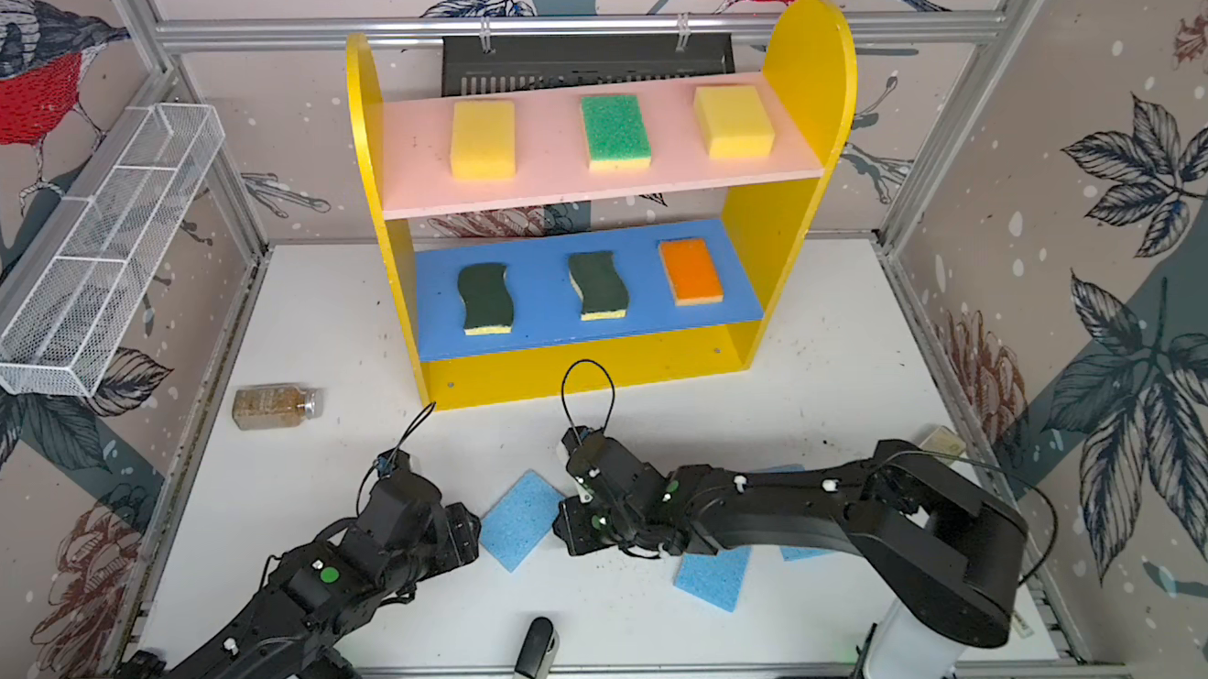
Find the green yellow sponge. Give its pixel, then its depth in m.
(616, 141), 0.739 m
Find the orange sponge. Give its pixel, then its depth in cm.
(693, 279), 96.7 cm
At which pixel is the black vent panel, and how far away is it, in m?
(472, 66), 0.956 m
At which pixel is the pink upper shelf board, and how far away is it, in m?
(549, 148), 0.758 m
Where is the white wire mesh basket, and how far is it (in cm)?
(60, 340), 70.8 cm
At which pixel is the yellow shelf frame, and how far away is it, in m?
(823, 79), 0.685 m
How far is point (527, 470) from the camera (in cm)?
94.7
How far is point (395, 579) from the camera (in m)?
0.652
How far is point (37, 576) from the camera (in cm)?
76.5
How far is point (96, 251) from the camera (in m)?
0.784
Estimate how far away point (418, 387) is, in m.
0.954
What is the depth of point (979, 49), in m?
0.970
